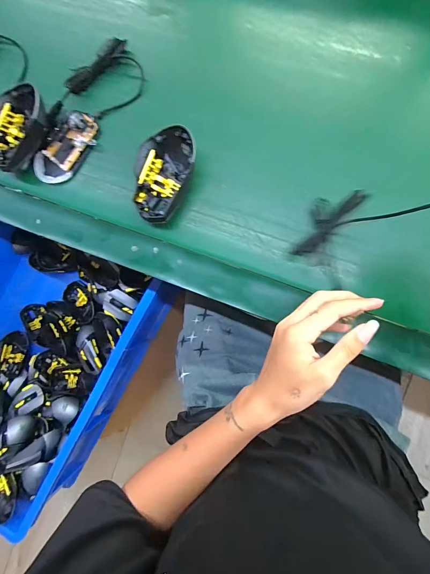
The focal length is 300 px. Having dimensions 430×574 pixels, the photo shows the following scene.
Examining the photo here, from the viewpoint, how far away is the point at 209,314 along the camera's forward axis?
1.752 feet

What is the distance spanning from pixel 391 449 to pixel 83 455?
0.691 meters

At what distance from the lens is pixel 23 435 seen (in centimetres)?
66.6

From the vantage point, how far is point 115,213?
0.424m

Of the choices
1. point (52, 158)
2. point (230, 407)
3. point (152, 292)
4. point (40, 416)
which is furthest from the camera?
point (40, 416)

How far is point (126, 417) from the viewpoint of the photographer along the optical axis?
0.953m

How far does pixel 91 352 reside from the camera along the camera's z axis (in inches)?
26.61

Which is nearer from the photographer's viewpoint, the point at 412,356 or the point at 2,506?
the point at 412,356

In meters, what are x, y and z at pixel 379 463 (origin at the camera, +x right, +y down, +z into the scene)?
(0.210, 0.225, 0.379)

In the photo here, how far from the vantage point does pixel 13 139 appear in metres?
0.425

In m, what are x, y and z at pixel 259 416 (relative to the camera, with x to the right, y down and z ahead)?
(0.043, 0.124, 0.286)

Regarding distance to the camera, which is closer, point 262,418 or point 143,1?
point 262,418

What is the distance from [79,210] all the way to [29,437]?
0.559 m

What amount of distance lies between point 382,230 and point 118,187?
517mm

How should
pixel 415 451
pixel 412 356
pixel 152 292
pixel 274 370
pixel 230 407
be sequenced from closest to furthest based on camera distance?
1. pixel 274 370
2. pixel 230 407
3. pixel 412 356
4. pixel 152 292
5. pixel 415 451

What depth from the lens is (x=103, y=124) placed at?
1.392 ft

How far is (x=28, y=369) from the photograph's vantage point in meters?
0.766

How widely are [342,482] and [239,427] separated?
0.396 feet

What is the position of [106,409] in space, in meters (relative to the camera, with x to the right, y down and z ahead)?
(-0.261, 0.294, 0.718)

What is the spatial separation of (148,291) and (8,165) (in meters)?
0.291

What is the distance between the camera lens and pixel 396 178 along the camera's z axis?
1.848 ft

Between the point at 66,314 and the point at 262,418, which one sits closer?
the point at 262,418

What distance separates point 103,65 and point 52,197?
19.7 centimetres
